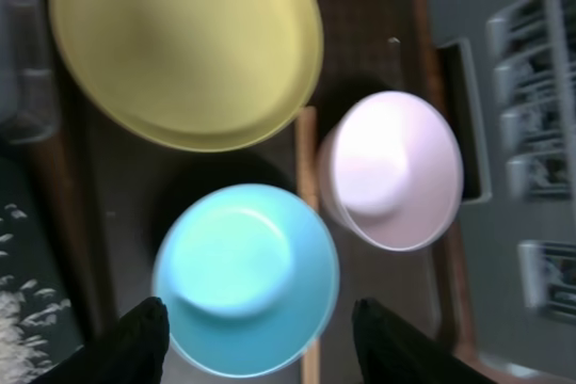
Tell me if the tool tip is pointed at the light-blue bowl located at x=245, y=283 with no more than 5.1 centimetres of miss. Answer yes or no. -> no
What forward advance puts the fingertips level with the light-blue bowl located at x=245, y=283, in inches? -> about 5.2 inches
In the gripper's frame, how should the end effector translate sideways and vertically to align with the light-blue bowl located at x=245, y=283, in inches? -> 0.4 inches left, 4.1 inches down
